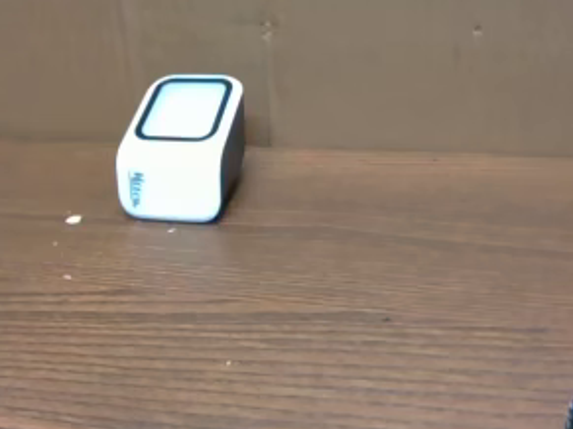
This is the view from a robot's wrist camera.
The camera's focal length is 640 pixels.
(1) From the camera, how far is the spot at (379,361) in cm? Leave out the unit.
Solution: 37.8
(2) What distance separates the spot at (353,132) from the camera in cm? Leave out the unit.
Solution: 64.8
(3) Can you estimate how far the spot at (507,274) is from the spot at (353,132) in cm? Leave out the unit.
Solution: 24.9
